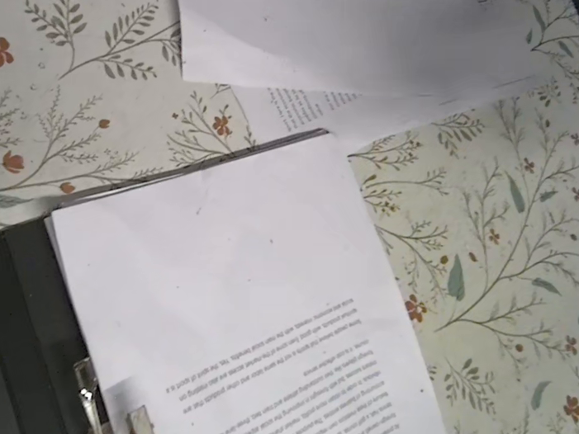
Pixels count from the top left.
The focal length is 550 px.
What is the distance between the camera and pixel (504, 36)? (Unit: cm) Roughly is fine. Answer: 57 cm
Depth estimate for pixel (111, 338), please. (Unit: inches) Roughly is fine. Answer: 11 in
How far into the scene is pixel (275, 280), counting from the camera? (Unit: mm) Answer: 347 mm
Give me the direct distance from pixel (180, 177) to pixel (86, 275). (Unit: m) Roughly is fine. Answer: 0.08 m
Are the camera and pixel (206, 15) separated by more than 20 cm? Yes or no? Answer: yes
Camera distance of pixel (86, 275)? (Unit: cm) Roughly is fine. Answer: 27 cm
